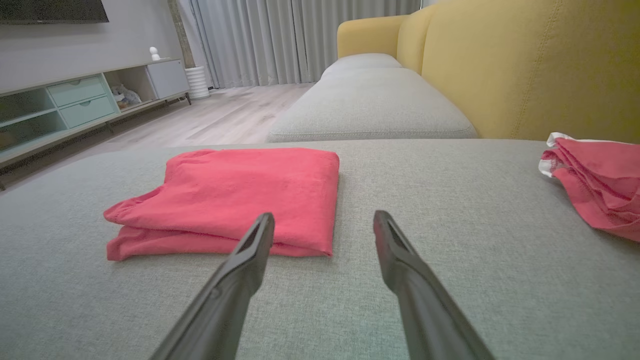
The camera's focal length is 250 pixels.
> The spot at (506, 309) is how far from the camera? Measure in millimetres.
163 millimetres
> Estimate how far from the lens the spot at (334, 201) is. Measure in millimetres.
245 millimetres
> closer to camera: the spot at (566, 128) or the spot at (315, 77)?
the spot at (566, 128)
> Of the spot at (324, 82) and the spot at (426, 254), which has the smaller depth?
the spot at (426, 254)
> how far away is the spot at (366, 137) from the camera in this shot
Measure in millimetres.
605 millimetres
